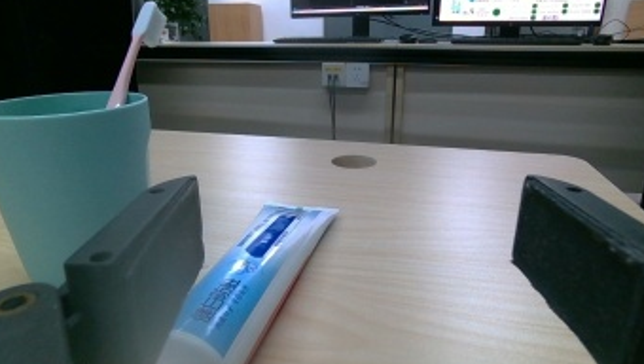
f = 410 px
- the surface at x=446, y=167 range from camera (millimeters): 429
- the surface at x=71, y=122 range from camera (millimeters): 193
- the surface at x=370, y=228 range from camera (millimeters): 301
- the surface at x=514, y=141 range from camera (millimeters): 1405
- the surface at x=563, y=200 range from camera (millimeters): 81
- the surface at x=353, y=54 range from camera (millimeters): 1098
